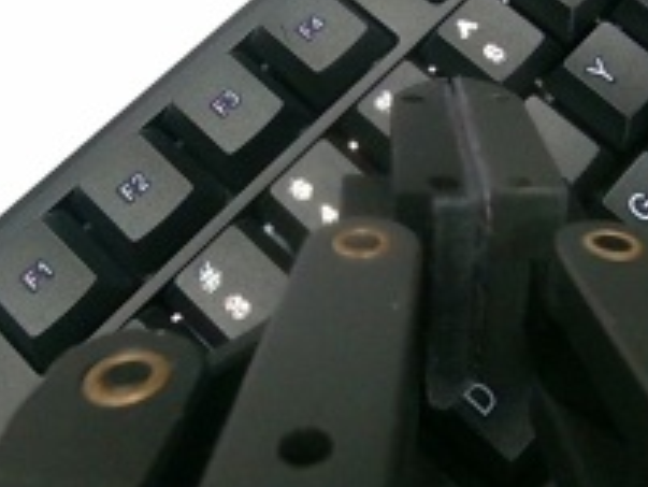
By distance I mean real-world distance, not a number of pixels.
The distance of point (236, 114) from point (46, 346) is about 4.4 centimetres.
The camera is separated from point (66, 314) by 10.5 centimetres.
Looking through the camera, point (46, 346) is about 10.5 centimetres away.
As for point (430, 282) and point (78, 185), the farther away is point (78, 185).
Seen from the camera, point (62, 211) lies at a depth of 11.2 centimetres.
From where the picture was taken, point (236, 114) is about 11.0 centimetres away.
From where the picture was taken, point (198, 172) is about 11.1 centimetres away.
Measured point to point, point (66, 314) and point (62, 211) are 1.7 centimetres apart.
